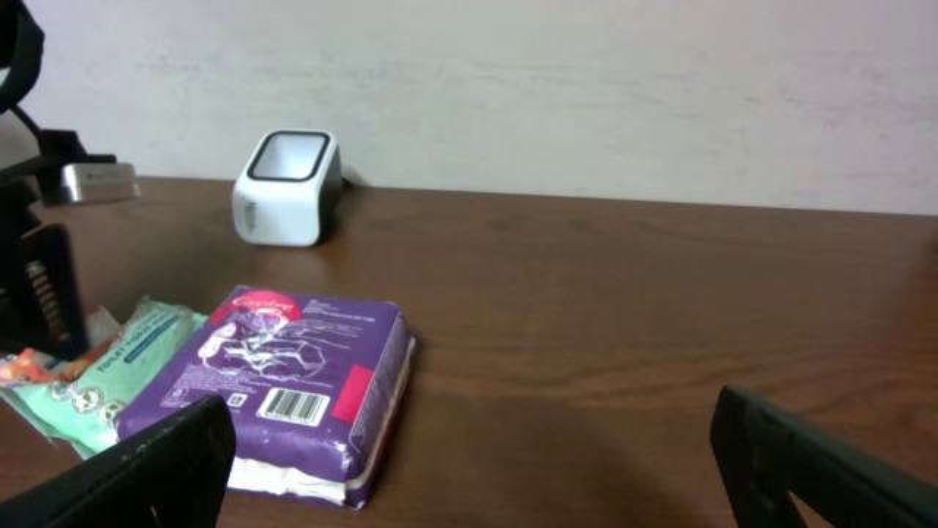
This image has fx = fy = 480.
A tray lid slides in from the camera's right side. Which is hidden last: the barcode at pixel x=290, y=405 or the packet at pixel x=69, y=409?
the packet
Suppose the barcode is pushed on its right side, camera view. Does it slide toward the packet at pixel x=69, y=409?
yes
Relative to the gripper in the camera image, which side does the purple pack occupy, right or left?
left
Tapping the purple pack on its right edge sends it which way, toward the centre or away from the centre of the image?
away from the centre
